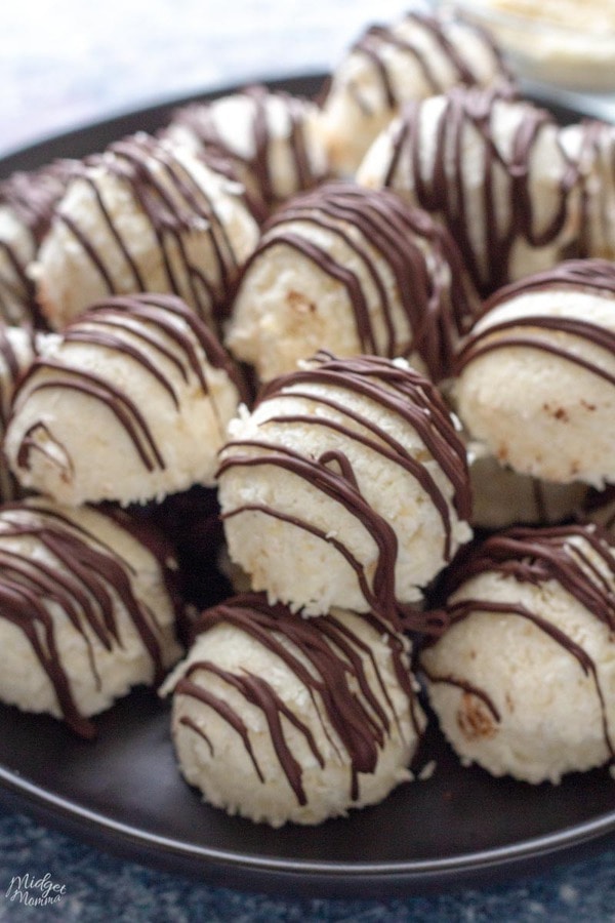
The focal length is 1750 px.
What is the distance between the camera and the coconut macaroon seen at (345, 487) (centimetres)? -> I'd estimate 25.9cm.
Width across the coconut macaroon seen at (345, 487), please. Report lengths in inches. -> My estimate is 1.5in.
